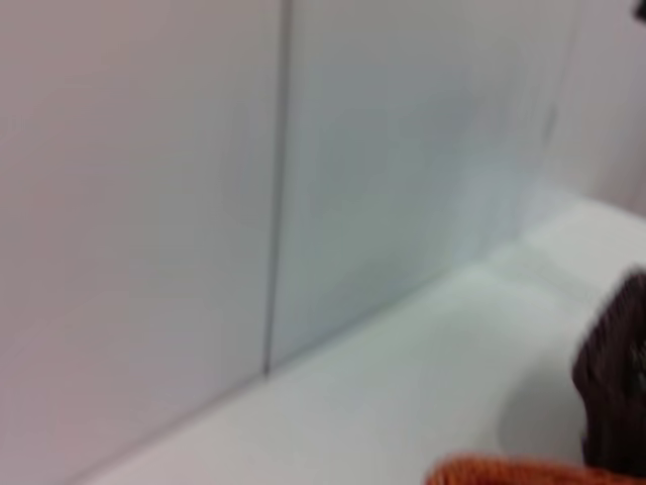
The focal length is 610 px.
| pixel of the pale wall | (151,202) |
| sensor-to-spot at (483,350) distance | 610 mm |
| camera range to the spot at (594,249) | 822 mm |
